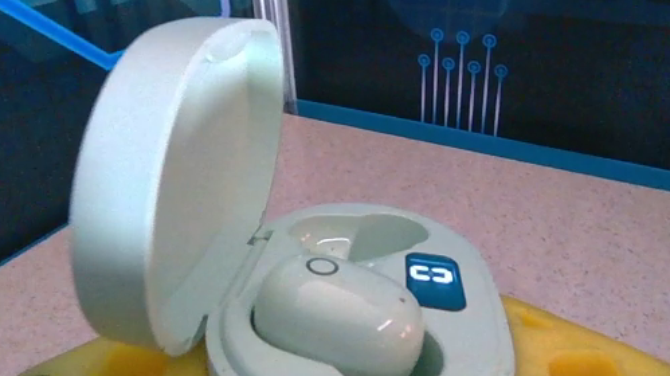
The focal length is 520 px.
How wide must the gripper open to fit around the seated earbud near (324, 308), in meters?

0.012 m

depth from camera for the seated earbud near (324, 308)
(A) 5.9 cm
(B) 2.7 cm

A

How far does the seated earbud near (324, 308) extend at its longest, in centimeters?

2.0 cm

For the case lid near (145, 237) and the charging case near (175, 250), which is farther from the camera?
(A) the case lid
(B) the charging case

B

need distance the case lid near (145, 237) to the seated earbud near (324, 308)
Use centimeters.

2.2 cm

